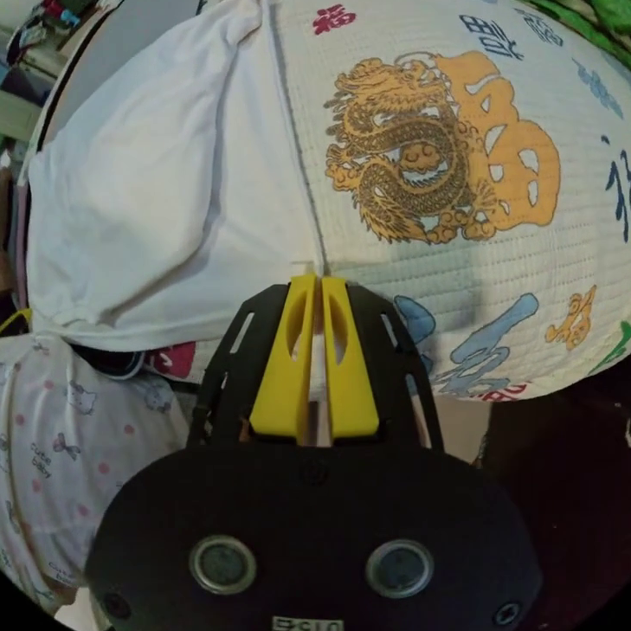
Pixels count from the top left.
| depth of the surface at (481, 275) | 7.9 inches |
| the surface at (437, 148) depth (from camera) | 7.2 inches |
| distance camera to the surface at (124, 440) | 8.9 inches |
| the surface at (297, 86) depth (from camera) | 8.1 inches |
